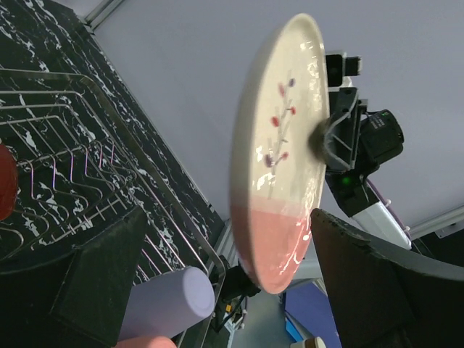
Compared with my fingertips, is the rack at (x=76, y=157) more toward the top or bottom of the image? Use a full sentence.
The rack at (x=76, y=157) is nearer the top of the image than the fingertips.
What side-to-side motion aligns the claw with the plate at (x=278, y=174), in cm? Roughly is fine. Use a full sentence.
The left-right offset of the plate at (x=278, y=174) with respect to the end effector is 3 cm right.
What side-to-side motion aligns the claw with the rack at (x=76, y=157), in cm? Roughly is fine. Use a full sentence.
The left-right offset of the rack with respect to the end effector is 27 cm left.
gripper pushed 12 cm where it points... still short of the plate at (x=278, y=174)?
no
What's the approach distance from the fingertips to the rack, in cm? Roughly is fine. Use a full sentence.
The approach depth from the fingertips to the rack is about 26 cm.
